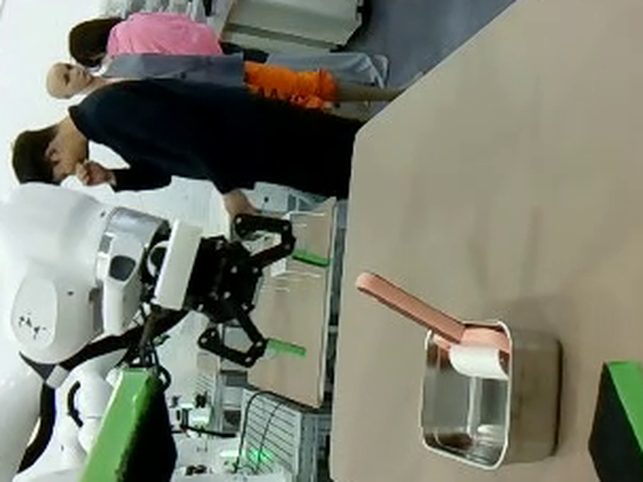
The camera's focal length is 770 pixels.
Query: Determine whether pixel (510, 41) or pixel (400, 51) is closer to the camera.
Result: The closer one is pixel (510, 41).
Query: Could you tell me how far apart pixel (400, 51) and pixel (252, 476) really are (cm)?
Result: The distance is about 225.5 cm.
Query: Where along the depth axis is pixel (540, 146), counting from the camera (cm)?
Result: 70.3 cm from the camera.
Query: How far is pixel (510, 41) from pixel (498, 406) (cm)?
Result: Just about 38.3 cm.
Query: Find the distance between pixel (487, 153) and pixel (22, 11). [cm]
Result: approx 437.8 cm
Query: Which has more distance from the camera: pixel (252, 476) or pixel (498, 406)?
Result: Pixel (252, 476).
Query: I want to know how far pixel (487, 153) is from the camera. [cm]
Result: Looks like 81.4 cm.
